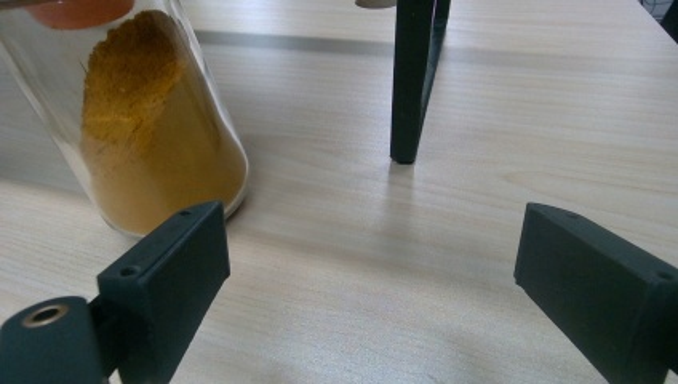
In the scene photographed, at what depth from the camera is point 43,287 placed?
173 mm

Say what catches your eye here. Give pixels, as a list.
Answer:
- shelf leg (414, 79)

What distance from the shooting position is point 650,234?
17.3 centimetres

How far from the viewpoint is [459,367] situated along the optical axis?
13.6cm
